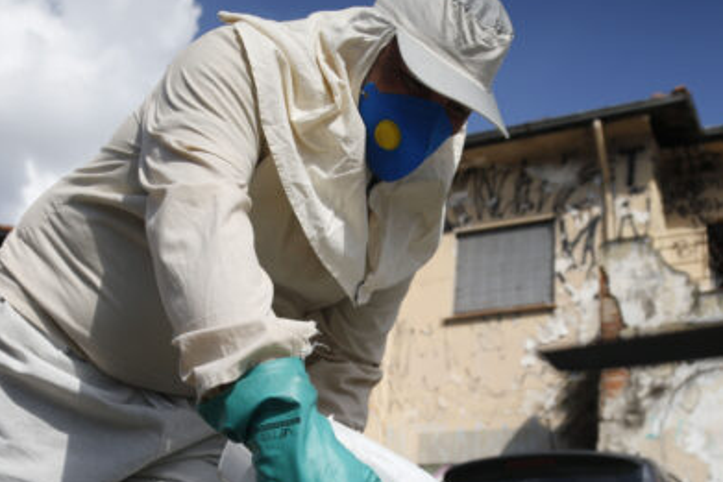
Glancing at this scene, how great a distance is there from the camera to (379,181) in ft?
5.27

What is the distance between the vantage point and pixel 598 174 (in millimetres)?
12514

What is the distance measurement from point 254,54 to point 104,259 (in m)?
0.42

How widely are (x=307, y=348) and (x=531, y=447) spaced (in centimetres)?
1057

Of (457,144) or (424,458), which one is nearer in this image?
(457,144)

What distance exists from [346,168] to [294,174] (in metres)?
0.11

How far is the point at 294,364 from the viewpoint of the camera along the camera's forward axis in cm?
107

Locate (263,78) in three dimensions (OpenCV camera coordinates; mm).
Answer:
(-151, -248, 1395)

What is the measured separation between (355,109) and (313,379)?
56cm

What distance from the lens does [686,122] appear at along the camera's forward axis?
12.1 m

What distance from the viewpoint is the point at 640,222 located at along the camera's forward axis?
1195 centimetres

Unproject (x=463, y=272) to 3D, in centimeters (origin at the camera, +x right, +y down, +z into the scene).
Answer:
(144, 46, 1277)

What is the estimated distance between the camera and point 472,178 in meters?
13.4

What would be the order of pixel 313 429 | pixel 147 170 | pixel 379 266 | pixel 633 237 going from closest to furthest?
1. pixel 313 429
2. pixel 147 170
3. pixel 379 266
4. pixel 633 237

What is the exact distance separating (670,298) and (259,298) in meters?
10.3

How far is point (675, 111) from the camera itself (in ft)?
39.4

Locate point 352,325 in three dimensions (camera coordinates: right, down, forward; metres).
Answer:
(-0.02, 0.17, 1.78)

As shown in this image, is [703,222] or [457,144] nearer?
[457,144]

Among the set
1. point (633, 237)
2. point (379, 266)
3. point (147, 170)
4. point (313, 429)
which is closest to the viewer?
point (313, 429)

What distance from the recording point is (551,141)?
12.9 metres

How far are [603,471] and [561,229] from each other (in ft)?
26.2

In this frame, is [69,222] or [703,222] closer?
[69,222]

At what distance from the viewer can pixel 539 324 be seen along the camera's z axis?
11.9 metres
